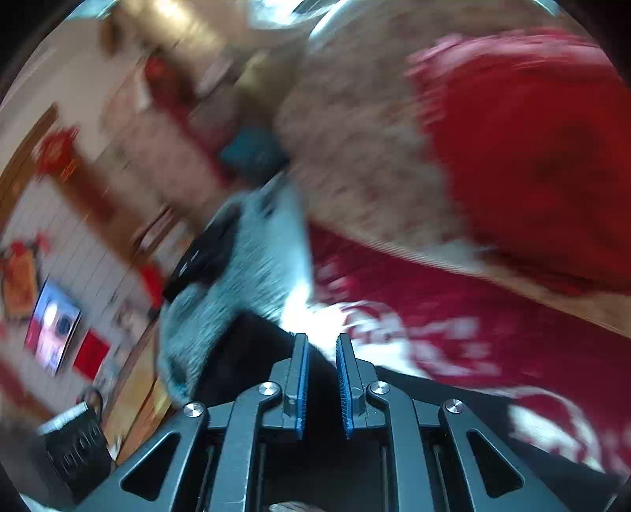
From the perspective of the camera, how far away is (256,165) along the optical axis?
848 mm

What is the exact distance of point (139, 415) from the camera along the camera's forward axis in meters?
0.57

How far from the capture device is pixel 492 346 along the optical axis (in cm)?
18.4

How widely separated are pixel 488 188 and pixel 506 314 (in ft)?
0.45

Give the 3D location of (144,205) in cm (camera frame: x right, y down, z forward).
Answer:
(-112.9, -48.1, 124.3)

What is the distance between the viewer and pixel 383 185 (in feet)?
1.47

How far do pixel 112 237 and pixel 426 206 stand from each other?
169.2 cm

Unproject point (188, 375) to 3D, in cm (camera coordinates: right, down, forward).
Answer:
(-21.3, 16.0, 34.0)

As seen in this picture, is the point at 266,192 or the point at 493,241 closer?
the point at 493,241

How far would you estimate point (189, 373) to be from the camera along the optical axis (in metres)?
0.34

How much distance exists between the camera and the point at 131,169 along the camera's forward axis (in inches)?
44.10

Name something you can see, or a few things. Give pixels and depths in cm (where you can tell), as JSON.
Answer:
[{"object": "dark basket", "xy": [75, 441]}, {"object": "grey garment", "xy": [252, 256], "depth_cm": 42.4}, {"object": "screen", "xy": [51, 327]}]

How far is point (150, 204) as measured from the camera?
1.26m

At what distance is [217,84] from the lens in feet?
2.28

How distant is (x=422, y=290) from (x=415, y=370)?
11.4 cm

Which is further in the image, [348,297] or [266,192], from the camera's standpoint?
[266,192]

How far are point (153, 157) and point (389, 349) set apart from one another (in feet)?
4.96

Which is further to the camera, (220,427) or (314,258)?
(314,258)
